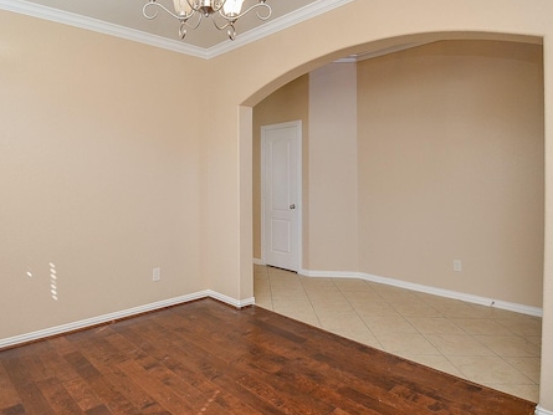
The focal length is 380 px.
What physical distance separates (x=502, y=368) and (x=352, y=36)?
2.70 meters

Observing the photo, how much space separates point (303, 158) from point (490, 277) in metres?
2.72

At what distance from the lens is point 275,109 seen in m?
5.92

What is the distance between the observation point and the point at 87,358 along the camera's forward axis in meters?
2.90

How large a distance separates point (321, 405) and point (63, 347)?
2166 mm

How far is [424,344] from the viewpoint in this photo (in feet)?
10.8

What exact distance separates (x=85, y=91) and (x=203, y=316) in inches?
96.0

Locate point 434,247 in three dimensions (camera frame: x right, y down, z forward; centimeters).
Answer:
(187, 48, 476)

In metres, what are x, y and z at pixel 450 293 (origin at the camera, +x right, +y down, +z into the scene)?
(2.00, 1.00, 4.63)

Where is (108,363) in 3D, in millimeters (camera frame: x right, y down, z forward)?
(-1281, 1188, 2826)

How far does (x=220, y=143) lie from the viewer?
424 cm

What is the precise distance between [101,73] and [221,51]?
1324mm

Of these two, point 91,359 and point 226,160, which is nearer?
point 91,359

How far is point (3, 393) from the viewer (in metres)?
2.38

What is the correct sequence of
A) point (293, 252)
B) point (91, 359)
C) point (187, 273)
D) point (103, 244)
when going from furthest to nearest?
point (293, 252)
point (187, 273)
point (103, 244)
point (91, 359)

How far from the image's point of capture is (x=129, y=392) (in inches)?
96.7

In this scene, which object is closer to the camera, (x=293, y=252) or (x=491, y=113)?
(x=491, y=113)

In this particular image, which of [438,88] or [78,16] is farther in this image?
[438,88]

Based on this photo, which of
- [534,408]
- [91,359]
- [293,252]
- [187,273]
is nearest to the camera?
[534,408]

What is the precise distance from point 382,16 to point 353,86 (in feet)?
8.26

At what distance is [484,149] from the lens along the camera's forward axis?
4.37 metres

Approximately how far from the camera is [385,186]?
514 centimetres

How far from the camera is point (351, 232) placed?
545 cm
